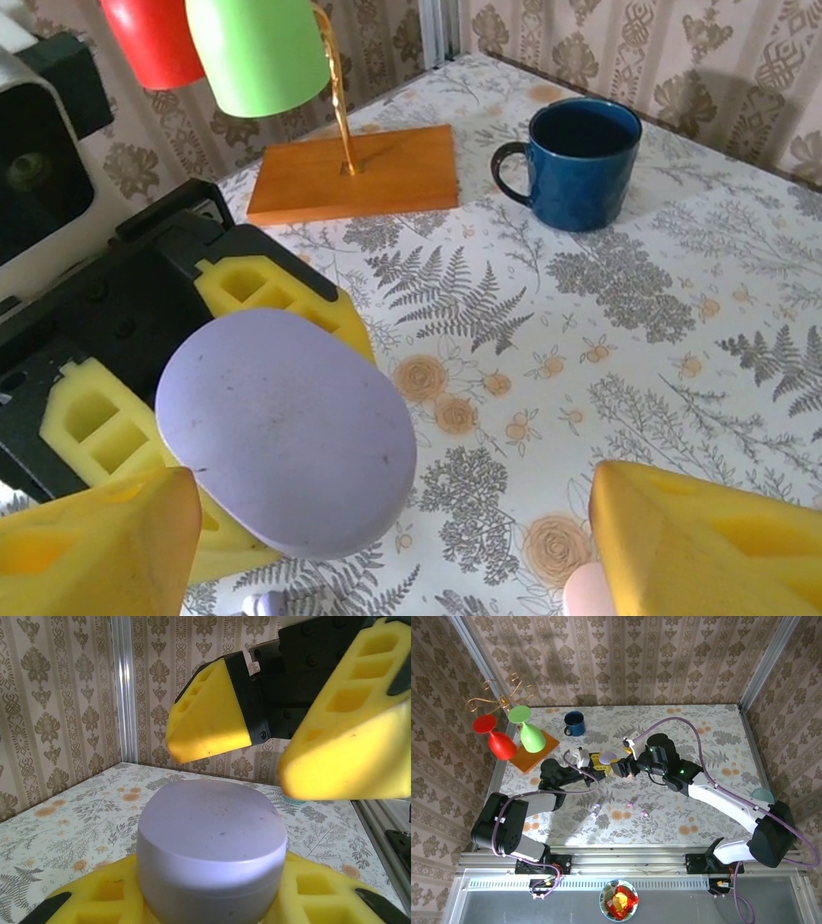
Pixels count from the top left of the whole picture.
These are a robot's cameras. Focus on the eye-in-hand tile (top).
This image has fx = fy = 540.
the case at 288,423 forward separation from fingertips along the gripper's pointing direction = 1.4cm
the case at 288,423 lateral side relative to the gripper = left
